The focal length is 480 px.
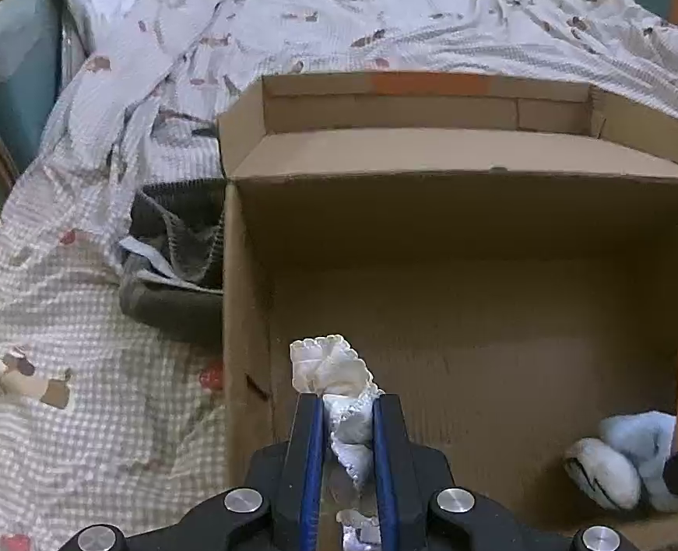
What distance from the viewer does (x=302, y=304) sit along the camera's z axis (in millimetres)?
297

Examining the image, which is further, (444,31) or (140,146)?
(444,31)

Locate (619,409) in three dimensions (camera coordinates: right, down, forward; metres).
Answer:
(0.184, 0.088, 0.268)

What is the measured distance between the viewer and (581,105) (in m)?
0.369

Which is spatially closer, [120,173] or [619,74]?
[120,173]

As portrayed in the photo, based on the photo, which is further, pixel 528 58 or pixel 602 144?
pixel 528 58

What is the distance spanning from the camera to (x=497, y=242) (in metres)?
0.282

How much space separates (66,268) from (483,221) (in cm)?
32.8

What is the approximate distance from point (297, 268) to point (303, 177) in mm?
98

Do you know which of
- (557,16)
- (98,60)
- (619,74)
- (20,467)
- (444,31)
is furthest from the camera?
(557,16)

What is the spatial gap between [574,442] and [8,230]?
20.28 inches

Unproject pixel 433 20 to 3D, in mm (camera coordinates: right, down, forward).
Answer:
(184, -499, 832)

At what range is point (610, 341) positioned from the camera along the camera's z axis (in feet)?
0.941

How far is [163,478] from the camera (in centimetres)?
26.1

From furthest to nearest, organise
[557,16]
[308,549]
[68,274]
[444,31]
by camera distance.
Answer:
[557,16], [444,31], [68,274], [308,549]

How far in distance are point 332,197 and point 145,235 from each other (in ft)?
0.691

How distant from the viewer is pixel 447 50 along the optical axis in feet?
2.253

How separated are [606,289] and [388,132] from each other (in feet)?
0.631

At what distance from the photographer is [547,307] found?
0.974 feet

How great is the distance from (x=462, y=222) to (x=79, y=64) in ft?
1.956

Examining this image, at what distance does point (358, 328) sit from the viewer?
292mm

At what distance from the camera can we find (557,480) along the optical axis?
250 millimetres

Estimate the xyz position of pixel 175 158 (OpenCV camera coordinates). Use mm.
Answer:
(-170, -122, 468)
